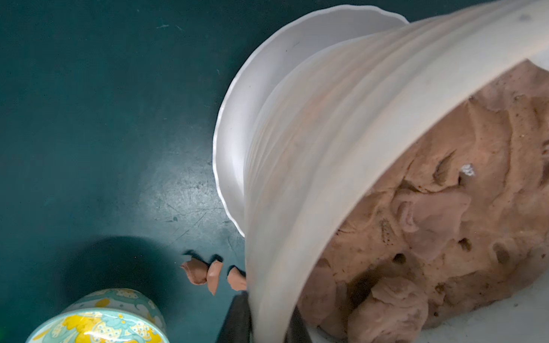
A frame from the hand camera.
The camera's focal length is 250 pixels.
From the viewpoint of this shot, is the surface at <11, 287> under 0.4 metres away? Yes
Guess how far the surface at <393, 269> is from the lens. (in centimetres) 14.8 centimetres
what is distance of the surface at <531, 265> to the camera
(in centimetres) 16.1 centimetres
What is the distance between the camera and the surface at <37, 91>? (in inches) 7.2 inches
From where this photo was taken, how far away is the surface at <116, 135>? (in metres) 0.203 metres
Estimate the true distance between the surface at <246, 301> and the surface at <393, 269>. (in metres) 0.100 metres
